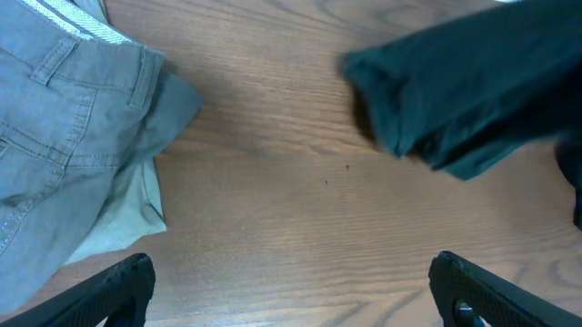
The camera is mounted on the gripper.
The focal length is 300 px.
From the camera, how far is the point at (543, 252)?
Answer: 456 mm.
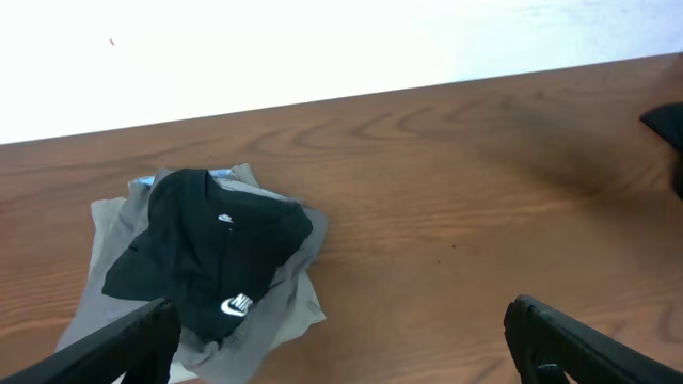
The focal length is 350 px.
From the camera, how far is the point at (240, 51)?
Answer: 585 mm.
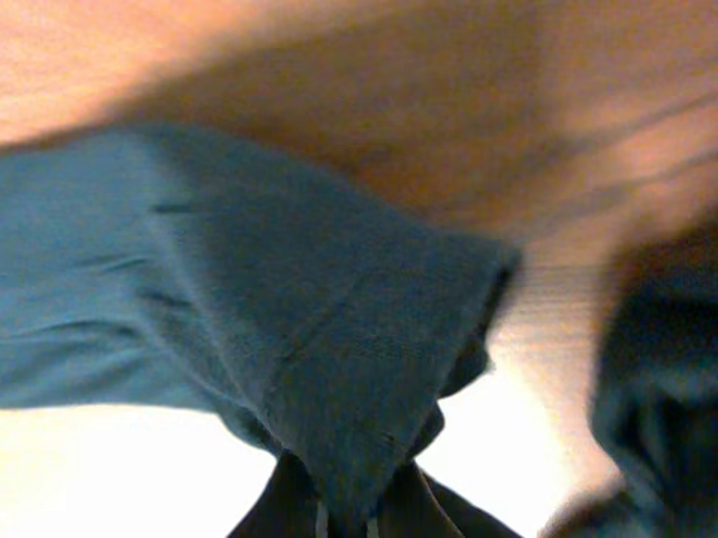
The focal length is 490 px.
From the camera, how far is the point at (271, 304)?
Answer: 184 mm.
